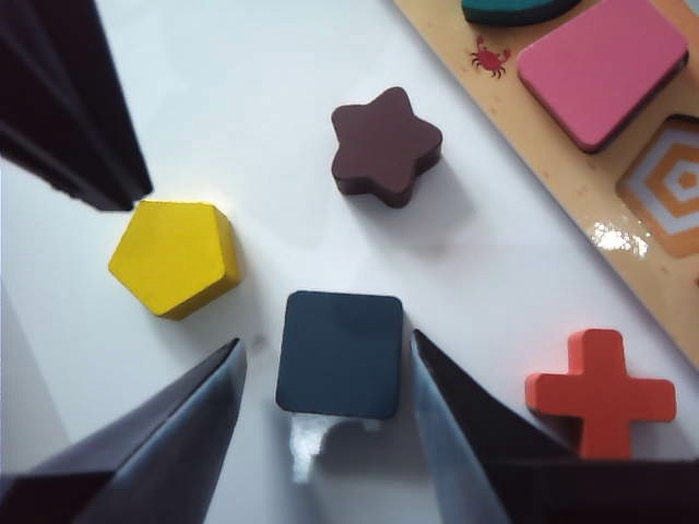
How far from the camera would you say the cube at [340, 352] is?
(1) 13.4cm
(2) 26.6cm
1

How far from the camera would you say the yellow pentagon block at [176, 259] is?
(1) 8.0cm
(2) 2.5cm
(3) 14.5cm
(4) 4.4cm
3

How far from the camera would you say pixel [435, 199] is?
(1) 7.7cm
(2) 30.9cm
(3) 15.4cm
3

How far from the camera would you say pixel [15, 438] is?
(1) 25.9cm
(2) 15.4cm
2

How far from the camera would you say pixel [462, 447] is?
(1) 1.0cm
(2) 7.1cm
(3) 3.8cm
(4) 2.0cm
2

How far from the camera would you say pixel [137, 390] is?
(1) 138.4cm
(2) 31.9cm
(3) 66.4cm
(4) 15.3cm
4

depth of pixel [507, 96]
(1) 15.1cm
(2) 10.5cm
1

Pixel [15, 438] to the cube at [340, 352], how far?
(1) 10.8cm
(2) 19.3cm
1

